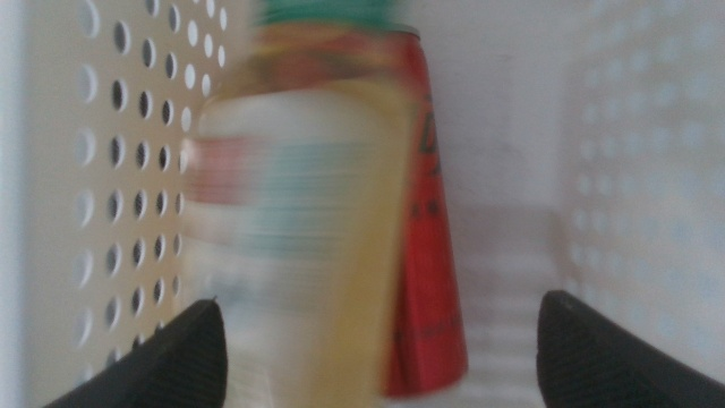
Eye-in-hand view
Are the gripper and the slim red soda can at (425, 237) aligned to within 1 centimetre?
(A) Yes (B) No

(B) No

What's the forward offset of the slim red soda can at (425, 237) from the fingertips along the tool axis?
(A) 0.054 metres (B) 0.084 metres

(B) 0.084 metres

